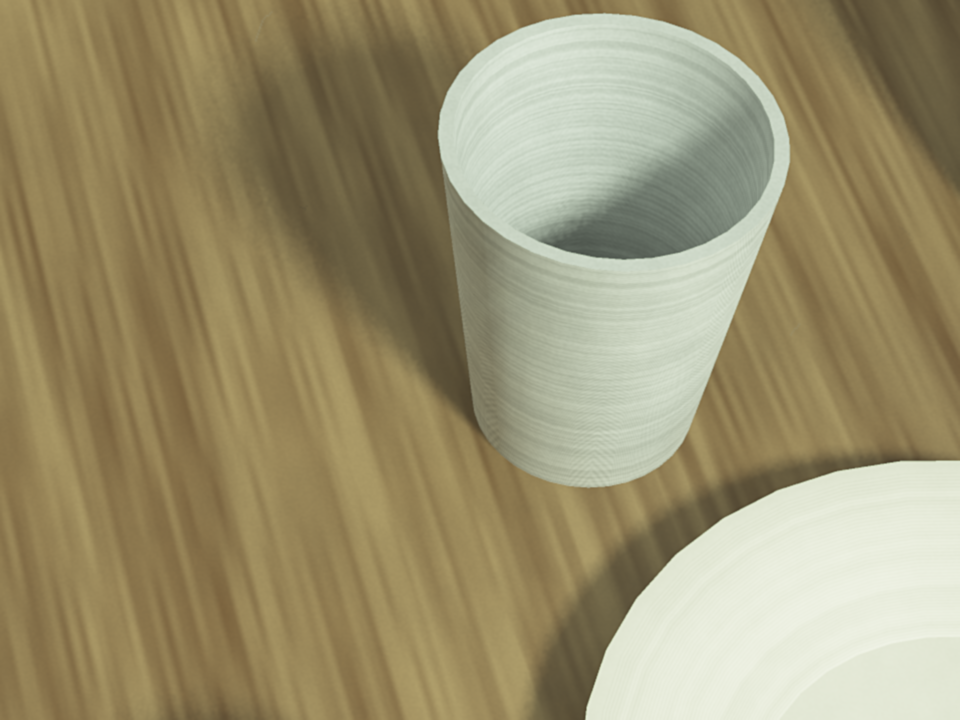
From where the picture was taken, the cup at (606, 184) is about 634 mm away.
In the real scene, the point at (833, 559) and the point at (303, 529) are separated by 114 mm, point to point.
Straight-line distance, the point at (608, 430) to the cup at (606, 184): 58 mm.
